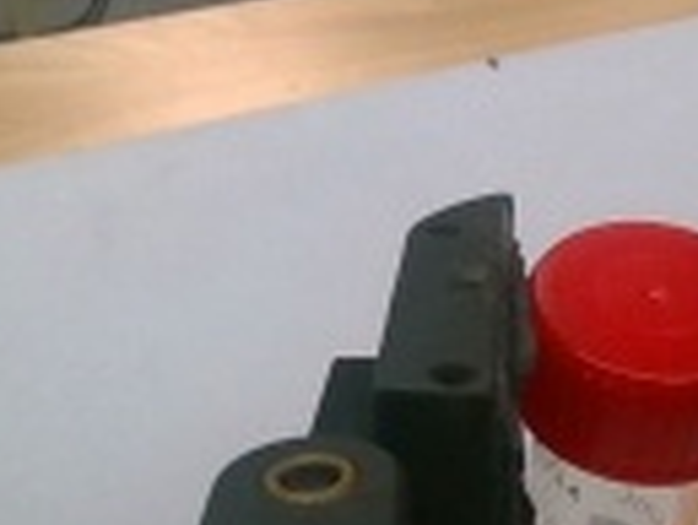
Q1. Could you estimate how far point (219,181) is from the camera? Reply in plain English.
A1. Somewhere near 37.6 cm.

Q2. Could you estimate how far point (284,392) is from the camera? Reply in plain English.
A2. Somewhere near 31.2 cm.

Q3. Could you estimate how far point (73,46) is from the camera? Reply in plain English.
A3. Somewhere near 47.1 cm.

